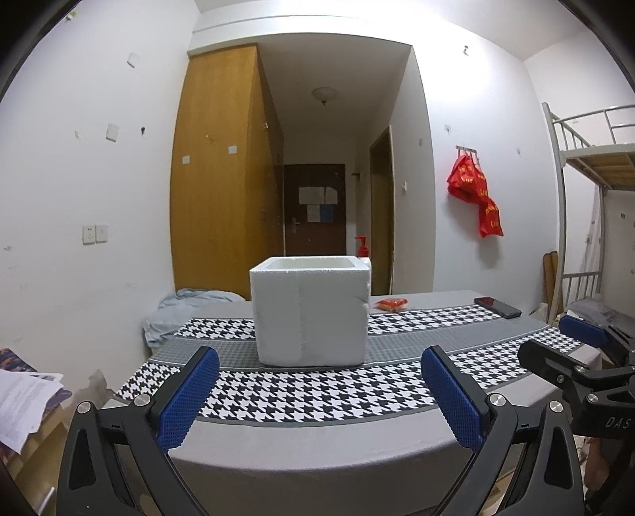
Any idea how far the point at [414, 298] is from the red bags at [474, 191] in feet? No need to be exact. Spell it out.
=> Four feet.
Any idea how far the point at [232, 286] is from the point at [396, 226] in feet? No need to be exact. Spell it out.
=> Five feet.
Any idea how far the point at [200, 296] is from the point at [316, 217] in feet? No need to be exact. Spell it out.
=> Nine feet.
Any idea how far the point at [451, 214] is from the point at [275, 265] in feet? No need to be exact. Spell it out.
=> Five feet.
